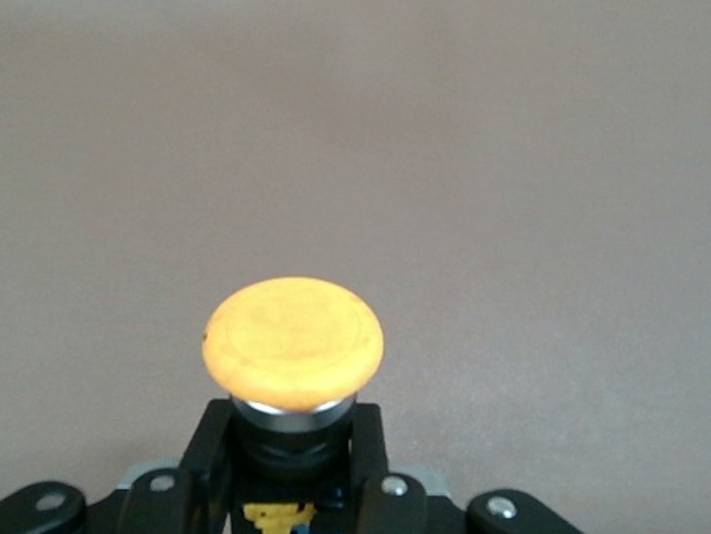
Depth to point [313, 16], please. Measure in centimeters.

about 37.2 cm

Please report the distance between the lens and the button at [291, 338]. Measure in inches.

about 4.9 in

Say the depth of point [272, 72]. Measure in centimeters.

about 34.9 cm

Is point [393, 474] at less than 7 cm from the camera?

nope

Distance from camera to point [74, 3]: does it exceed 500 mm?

nope

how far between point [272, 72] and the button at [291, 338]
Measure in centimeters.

about 25.9 cm

